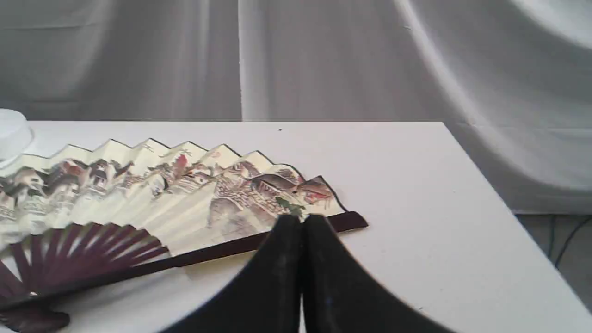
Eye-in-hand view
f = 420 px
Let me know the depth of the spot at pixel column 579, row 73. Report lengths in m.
1.454 meters
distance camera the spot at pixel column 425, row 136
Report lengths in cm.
65.2 centimeters
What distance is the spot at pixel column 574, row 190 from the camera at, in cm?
163.3 centimeters
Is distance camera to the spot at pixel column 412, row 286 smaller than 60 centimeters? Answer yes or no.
Yes
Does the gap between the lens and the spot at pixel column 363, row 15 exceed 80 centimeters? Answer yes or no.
Yes
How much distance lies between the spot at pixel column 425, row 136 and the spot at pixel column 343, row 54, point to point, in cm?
80.2 centimeters
